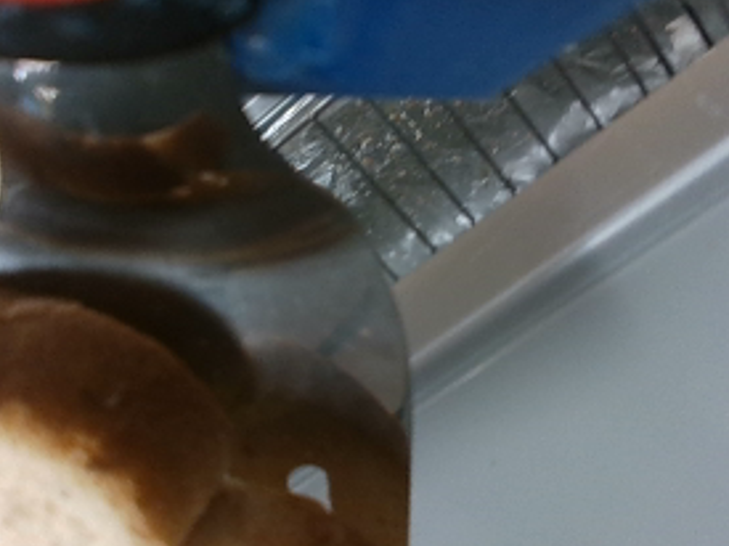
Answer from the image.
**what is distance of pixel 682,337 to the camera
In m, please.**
It's roughly 0.182 m from the lens.

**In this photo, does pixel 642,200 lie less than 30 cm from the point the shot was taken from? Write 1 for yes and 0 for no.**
1

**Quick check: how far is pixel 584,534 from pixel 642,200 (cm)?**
About 9.6 cm, straight-line.

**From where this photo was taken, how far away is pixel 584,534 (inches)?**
I'd say 8.4 in.

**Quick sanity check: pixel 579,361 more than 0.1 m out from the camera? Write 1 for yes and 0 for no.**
1

